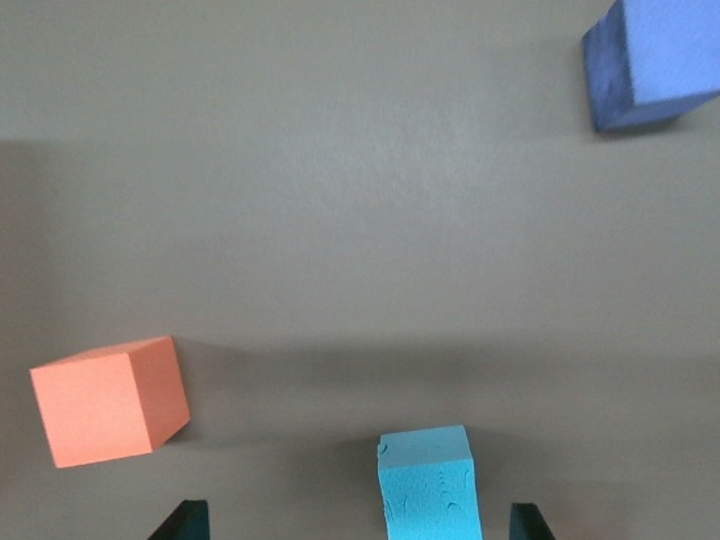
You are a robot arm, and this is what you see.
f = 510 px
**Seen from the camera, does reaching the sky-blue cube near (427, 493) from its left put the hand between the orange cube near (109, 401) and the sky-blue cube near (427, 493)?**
yes

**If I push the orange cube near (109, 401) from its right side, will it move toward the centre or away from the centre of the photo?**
away from the centre

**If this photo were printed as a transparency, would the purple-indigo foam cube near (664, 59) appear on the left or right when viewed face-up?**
right

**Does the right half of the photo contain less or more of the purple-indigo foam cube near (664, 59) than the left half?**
more

